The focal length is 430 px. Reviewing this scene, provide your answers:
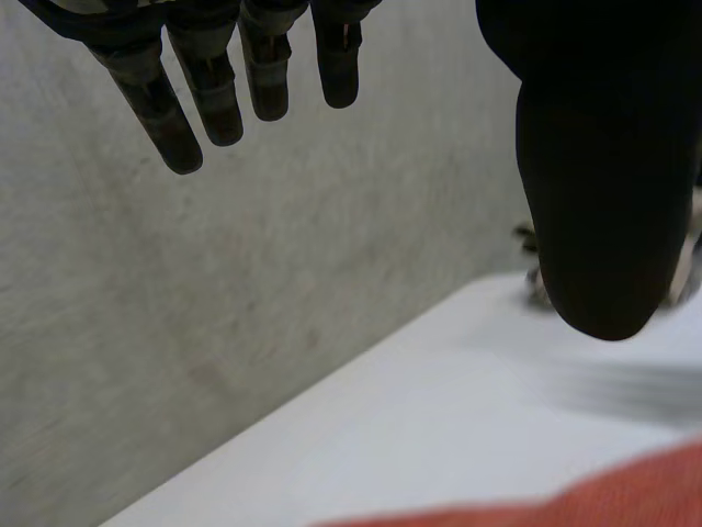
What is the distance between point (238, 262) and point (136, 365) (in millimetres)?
205

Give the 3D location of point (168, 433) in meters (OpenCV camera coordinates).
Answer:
(-0.257, 0.232, 0.599)

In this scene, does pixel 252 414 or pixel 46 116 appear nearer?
pixel 46 116

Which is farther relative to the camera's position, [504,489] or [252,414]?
[252,414]

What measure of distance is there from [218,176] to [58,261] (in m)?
0.250

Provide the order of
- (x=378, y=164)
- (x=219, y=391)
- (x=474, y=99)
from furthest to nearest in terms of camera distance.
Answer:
1. (x=474, y=99)
2. (x=378, y=164)
3. (x=219, y=391)

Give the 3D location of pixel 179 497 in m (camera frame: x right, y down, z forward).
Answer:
(-0.214, 0.286, 0.529)

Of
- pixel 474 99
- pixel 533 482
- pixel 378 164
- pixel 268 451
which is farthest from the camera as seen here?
pixel 474 99

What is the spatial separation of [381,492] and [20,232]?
52.0 centimetres

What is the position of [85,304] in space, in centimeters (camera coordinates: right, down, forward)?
(-34.9, 4.9, 55.8)

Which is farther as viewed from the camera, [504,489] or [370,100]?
[370,100]

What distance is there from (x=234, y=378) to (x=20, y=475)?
0.272 meters

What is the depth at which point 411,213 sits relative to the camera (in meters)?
0.897

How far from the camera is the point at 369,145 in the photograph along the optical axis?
2.788 feet

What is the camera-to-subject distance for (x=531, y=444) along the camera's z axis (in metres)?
0.377

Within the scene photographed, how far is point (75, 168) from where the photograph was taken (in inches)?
22.29

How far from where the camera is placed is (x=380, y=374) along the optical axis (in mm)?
659

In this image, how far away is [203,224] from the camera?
2.146 ft

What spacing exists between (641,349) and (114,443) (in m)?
0.644

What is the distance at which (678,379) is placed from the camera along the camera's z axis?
386 mm

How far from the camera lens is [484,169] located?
1043mm

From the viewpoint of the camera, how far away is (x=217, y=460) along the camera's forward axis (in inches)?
23.20

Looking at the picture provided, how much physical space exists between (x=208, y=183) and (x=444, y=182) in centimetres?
52.5
